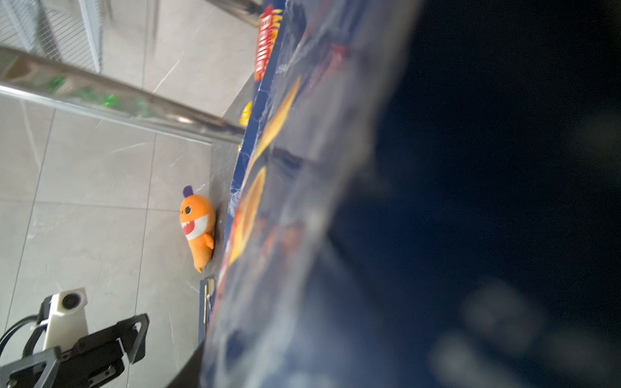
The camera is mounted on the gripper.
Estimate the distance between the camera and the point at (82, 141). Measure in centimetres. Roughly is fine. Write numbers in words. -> Sixty-six centimetres.
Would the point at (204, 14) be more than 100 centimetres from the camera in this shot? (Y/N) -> N.
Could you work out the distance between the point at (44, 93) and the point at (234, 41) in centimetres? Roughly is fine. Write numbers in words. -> Forty centimetres.
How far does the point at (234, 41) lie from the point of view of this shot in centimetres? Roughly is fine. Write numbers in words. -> Forty-nine centimetres.
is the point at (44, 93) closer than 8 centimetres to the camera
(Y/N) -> N.
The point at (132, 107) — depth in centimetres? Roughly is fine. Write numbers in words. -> Twenty-two centimetres.
